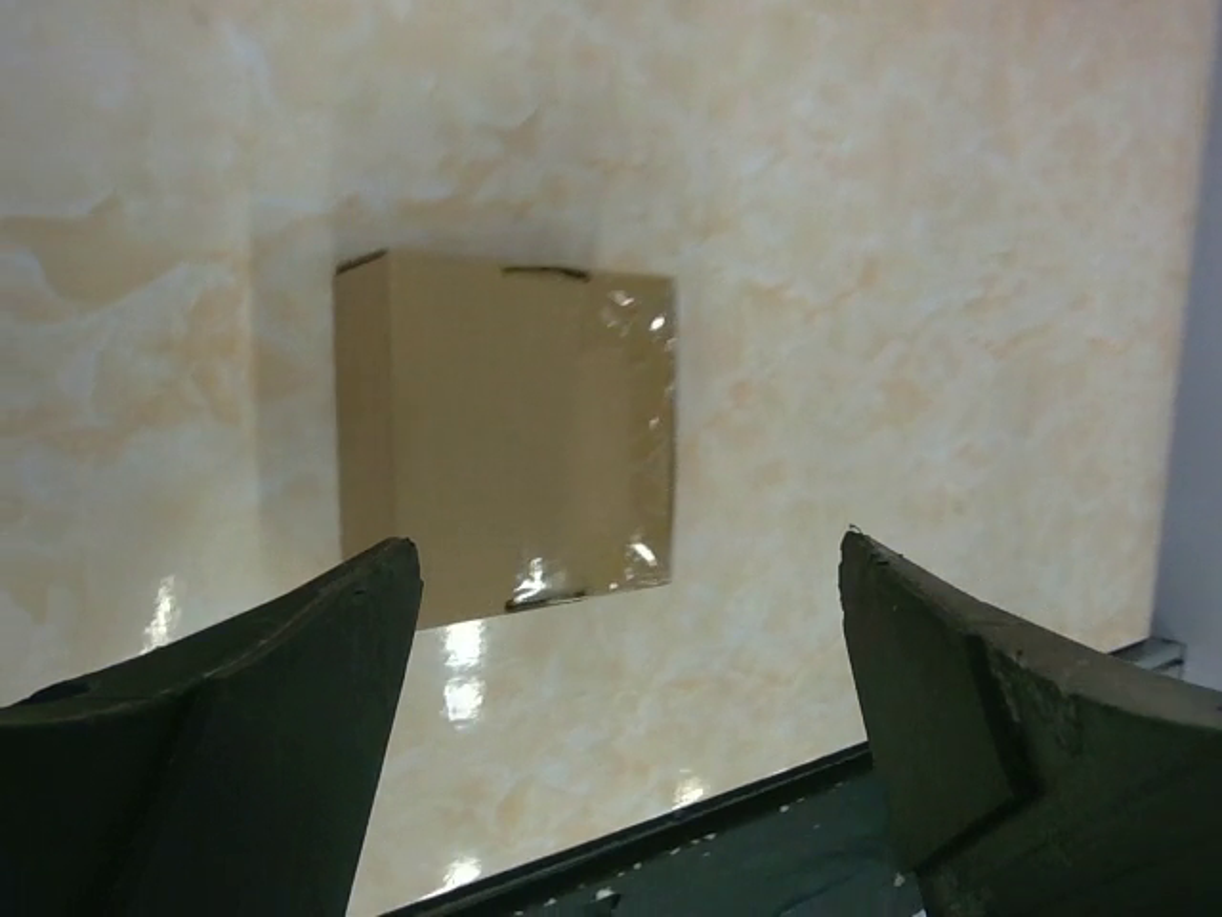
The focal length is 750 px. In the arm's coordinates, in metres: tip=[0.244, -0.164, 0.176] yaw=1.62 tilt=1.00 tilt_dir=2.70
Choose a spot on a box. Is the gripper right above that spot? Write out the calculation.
Box: pixel (506, 390)
Going straight down, the gripper lands at: (451, 515)
Gap right in the picture ≈ 0.018 m
Gap up in the picture ≈ 0.037 m
Picture right, in the arm's axes = (cos(yaw), sin(yaw)) = (cos(1.62), sin(1.62)) = (-0.049, 0.999)
Picture up, in the arm's axes = (-sin(yaw), cos(yaw)) = (-0.999, -0.049)
Move = gap right × picture right + gap up × picture up = 0.018 × (-0.049, 0.999) + 0.037 × (-0.999, -0.049) = (-0.038, 0.016) m
Target = tip + move = (0.244, -0.164) + (-0.038, 0.016) = (0.206, -0.148) m
Length of the move = √((-0.038)² + 0.016²) = 0.041 m
Lined up (within 0.02 m)? 0.041 ≥ 0.02, so no
